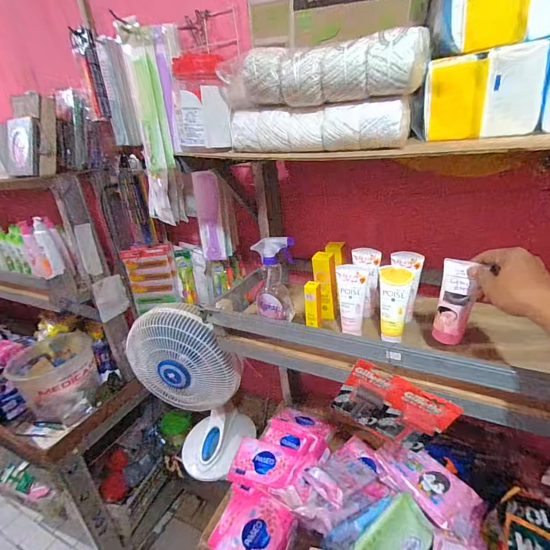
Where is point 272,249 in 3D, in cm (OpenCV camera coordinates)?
(-0.5, -5.1, 64.7)

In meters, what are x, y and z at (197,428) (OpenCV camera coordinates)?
(-0.275, 0.543, 1.125)

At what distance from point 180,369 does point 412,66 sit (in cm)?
82.8

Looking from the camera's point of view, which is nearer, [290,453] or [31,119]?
[290,453]

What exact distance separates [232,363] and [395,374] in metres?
0.492

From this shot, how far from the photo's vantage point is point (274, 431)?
0.878 m

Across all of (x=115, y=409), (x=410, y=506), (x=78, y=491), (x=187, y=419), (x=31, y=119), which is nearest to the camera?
(x=410, y=506)

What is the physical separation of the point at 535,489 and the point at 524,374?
18.43 inches

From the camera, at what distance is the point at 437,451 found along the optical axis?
0.788 metres

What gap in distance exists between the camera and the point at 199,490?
157.2 centimetres

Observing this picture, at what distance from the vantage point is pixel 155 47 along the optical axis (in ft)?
2.070

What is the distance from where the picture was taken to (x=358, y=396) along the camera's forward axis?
0.550 metres

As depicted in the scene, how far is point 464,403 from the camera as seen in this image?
19.06 inches

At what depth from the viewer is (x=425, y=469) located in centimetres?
68.4

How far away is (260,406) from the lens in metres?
1.207

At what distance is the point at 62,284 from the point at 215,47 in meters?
0.810

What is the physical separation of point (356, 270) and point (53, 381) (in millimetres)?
1011

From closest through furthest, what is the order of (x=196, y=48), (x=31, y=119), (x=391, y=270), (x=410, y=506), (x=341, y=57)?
(x=341, y=57)
(x=391, y=270)
(x=410, y=506)
(x=196, y=48)
(x=31, y=119)

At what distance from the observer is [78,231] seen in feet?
3.233

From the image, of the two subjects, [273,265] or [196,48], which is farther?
[196,48]

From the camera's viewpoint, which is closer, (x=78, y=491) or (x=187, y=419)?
(x=78, y=491)

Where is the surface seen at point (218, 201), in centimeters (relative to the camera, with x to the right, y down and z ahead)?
(-13.8, -18.1, 77.9)

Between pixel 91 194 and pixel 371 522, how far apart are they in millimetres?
1147
